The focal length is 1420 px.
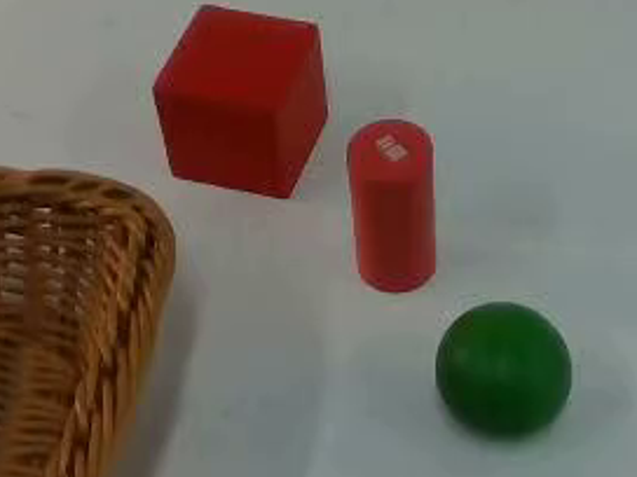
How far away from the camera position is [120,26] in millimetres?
623

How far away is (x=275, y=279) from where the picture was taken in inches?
20.35

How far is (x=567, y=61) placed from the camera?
0.587 m

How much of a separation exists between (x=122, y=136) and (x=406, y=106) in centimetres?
11.3

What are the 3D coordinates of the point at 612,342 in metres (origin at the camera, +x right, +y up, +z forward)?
(0.101, -0.036, 0.485)

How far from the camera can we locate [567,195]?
53.5 centimetres

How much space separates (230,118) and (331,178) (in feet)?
0.170

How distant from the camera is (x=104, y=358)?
42.0 cm

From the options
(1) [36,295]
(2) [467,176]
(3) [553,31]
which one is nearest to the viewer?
(1) [36,295]

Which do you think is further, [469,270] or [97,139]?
[97,139]

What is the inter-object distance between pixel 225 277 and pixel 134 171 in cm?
6.8

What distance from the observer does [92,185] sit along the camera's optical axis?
47.2cm

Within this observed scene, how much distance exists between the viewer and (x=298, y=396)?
47.9 cm

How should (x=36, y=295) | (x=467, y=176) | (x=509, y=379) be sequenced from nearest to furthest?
1. (x=509, y=379)
2. (x=36, y=295)
3. (x=467, y=176)

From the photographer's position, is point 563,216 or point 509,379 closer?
point 509,379

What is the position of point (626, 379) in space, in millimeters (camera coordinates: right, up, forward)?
(103, -48, 473)

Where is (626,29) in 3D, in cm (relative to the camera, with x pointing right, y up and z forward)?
(12.9, 8.8, 59.8)

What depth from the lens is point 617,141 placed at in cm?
55.3

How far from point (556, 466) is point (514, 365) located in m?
0.039

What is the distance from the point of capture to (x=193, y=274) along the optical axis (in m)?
0.521

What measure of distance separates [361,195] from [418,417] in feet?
0.250

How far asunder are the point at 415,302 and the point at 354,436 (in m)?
0.061

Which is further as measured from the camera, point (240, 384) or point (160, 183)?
point (160, 183)
